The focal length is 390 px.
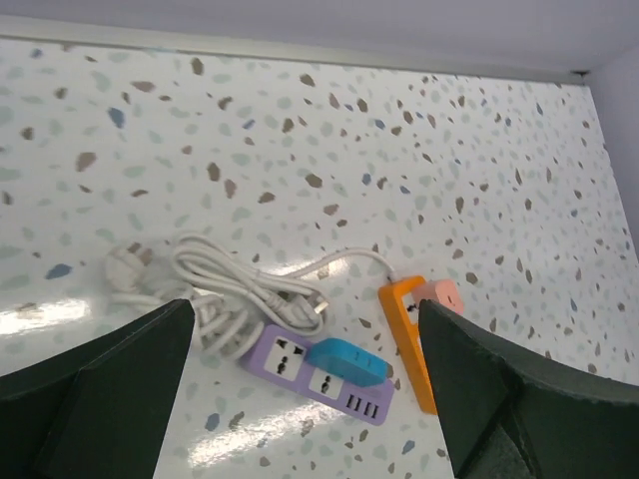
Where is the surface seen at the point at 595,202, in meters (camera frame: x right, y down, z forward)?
(0.471, -0.071, 0.673)

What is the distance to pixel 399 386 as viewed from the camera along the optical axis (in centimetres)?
44.8

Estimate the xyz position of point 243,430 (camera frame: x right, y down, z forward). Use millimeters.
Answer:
(-79, 180, 369)

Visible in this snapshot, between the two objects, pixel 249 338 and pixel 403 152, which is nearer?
pixel 249 338

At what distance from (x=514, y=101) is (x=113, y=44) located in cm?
57.6

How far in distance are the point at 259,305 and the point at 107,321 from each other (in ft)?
0.436

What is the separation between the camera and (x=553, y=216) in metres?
0.619

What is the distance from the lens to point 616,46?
65.4cm

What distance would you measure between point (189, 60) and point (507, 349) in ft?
1.420

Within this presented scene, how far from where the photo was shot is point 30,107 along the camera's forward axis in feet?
1.128

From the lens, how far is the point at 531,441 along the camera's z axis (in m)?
0.070

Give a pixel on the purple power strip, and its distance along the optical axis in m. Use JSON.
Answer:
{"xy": [288, 361], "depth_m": 0.368}

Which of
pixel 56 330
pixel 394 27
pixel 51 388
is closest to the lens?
pixel 51 388

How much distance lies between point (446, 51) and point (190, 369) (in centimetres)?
53.8

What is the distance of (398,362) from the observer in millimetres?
452

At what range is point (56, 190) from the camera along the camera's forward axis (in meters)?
0.341

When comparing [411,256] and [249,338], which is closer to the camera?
[249,338]

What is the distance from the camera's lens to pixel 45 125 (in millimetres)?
346
